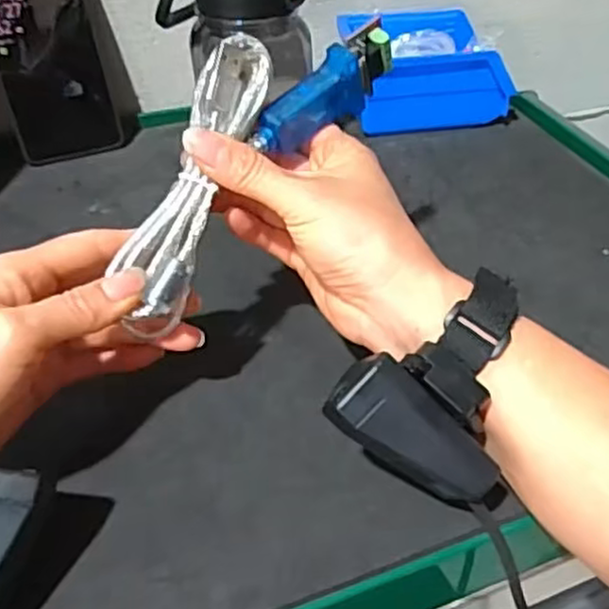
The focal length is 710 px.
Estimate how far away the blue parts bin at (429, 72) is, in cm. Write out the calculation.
Endpoints: (372, 91), (516, 91)
Actual size: about 12.9 cm
Apparent size = 516 - 372 = 144 px
Distance from the camera = focal length * actual size / apparent size = 710 * 12.9 / 144 = 63.6 cm
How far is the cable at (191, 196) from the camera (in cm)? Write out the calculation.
Endpoints: (380, 24), (123, 321)
Actual size: about 18.5 cm
Apparent size = sqrt((380 - 123)^2 + (321 - 24)^2) = 393 px
Distance from the camera = focal length * actual size / apparent size = 710 * 18.5 / 393 = 33.4 cm
